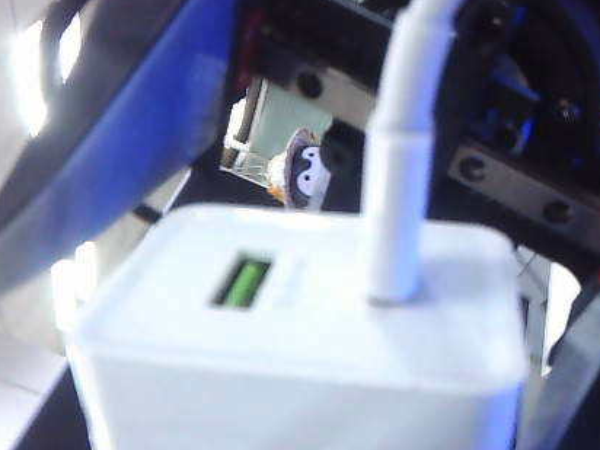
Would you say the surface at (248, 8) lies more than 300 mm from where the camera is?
no

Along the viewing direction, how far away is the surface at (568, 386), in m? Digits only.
0.101

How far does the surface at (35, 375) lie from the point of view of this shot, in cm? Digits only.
335.0

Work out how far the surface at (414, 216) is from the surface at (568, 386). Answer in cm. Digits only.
5.3

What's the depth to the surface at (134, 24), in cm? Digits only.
12.3

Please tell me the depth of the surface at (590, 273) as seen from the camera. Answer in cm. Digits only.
15.4

